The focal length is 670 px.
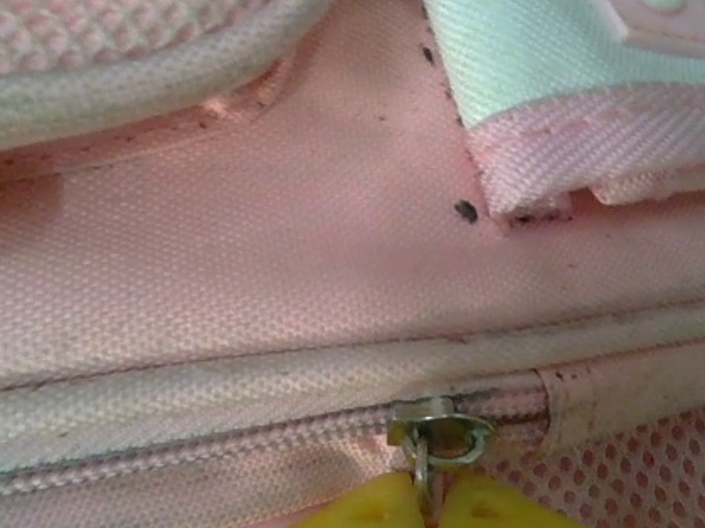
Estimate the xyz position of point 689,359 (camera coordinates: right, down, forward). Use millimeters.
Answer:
(51, 15, 97)

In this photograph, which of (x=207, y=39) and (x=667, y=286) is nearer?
(x=207, y=39)

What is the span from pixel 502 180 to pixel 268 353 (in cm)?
3.7

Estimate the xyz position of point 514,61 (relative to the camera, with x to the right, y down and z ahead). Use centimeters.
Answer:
(2.1, -2.6, 8.4)

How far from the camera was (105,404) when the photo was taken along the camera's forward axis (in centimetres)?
7.4

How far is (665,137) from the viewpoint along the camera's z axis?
0.084m

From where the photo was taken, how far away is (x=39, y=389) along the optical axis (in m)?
0.073

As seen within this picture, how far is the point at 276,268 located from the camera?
80 millimetres

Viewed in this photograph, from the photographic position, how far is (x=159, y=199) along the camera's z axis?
0.082 m

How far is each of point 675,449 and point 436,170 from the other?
0.197 feet

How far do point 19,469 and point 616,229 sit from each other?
0.082 metres

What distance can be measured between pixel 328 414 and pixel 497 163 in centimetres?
3.8

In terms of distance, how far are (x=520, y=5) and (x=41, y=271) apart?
0.067 m

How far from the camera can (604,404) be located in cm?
9.1

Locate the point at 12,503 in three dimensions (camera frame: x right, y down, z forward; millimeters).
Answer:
(-37, 26, 76)

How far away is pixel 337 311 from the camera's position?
0.262 feet

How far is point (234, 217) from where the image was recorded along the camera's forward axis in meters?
0.082

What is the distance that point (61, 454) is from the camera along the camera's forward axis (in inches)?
2.90
